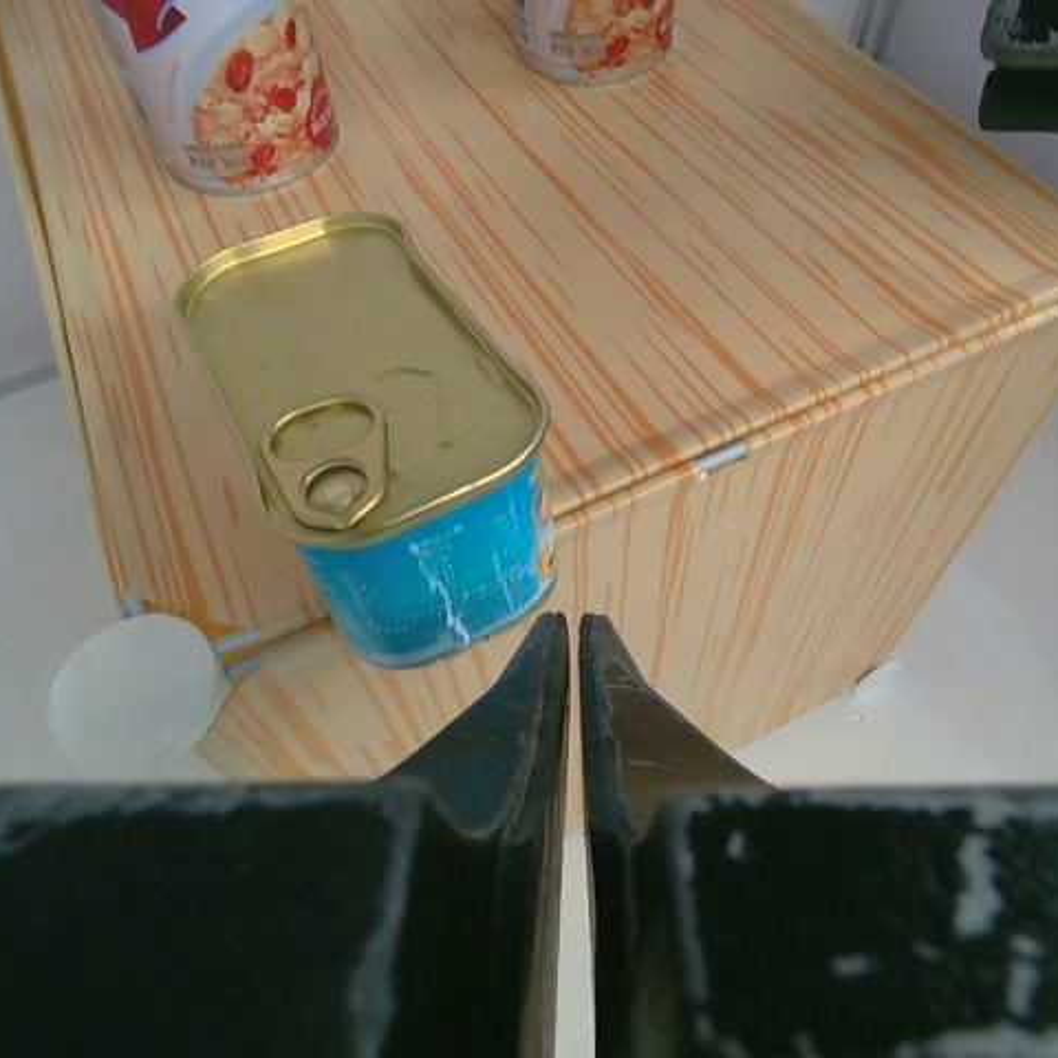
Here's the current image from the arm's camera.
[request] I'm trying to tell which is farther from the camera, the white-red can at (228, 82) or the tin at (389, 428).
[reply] white-red can
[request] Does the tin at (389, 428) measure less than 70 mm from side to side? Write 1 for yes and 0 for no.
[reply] 1
